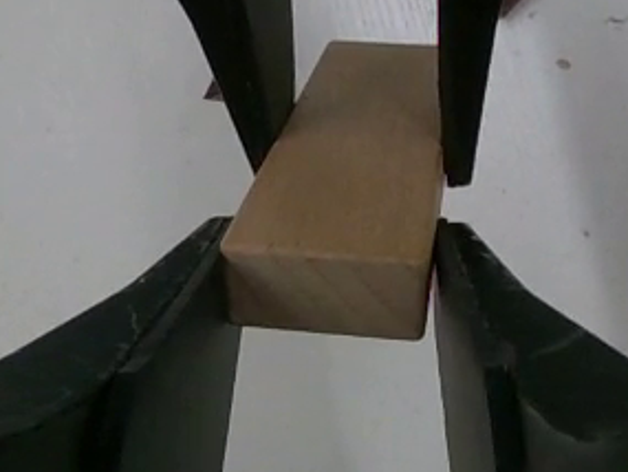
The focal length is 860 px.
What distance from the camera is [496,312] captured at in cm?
10.0

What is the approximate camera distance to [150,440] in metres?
0.090

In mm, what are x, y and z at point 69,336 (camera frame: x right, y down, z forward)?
(-27, 11, 97)

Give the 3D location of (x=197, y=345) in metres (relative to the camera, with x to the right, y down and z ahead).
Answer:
(-0.015, 0.014, 0.112)

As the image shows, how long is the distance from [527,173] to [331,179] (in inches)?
9.03

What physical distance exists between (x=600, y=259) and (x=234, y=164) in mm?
168

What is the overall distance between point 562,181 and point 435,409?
113mm

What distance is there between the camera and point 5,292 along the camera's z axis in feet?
1.480

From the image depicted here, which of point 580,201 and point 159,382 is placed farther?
point 580,201

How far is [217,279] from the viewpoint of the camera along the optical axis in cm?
12.6

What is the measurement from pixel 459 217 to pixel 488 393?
29.5 cm

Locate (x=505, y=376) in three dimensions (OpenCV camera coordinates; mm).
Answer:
(18, 13, 81)

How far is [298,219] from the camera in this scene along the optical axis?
13.6 cm

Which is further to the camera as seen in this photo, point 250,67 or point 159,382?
point 250,67

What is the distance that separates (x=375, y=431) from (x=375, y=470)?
0.018m

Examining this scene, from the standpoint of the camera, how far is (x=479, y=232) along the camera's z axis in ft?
1.203

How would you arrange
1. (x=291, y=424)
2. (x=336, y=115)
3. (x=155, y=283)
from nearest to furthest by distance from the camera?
(x=155, y=283), (x=336, y=115), (x=291, y=424)

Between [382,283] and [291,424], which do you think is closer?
[382,283]

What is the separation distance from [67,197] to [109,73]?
2.55 inches

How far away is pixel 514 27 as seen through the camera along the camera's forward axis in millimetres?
352

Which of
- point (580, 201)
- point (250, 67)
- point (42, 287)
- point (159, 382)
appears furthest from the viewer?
point (42, 287)

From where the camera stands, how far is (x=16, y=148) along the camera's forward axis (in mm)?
442

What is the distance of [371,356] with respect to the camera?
1.275 feet
